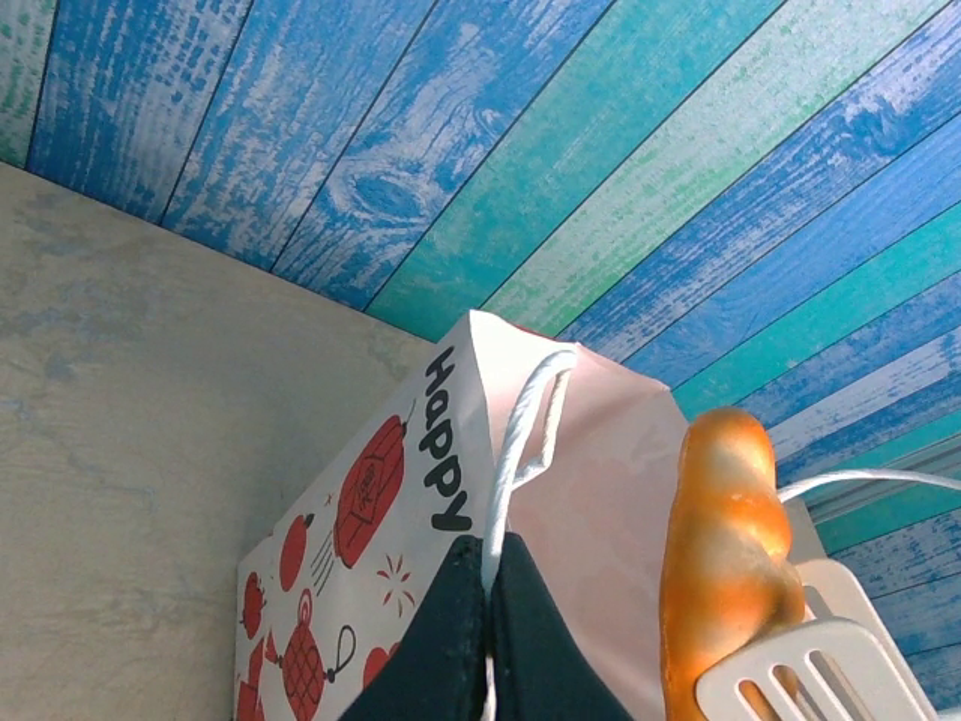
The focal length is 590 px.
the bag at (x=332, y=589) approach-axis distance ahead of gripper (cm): 10.2
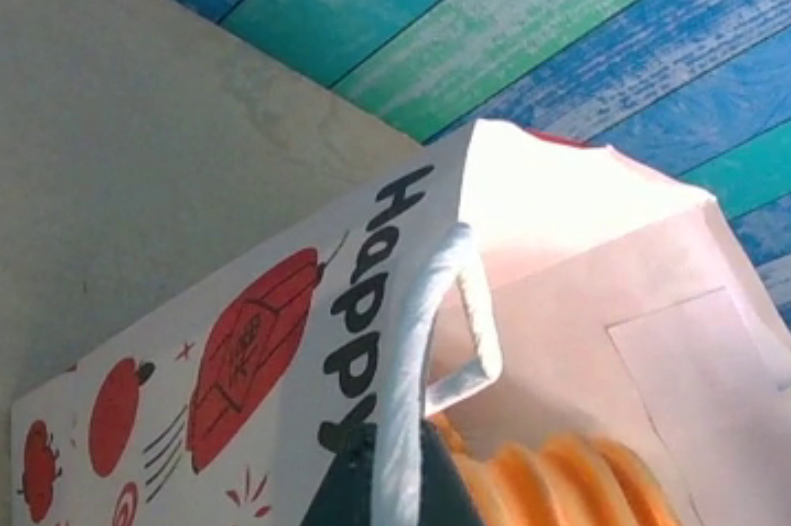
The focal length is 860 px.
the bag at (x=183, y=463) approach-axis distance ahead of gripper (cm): 9.3
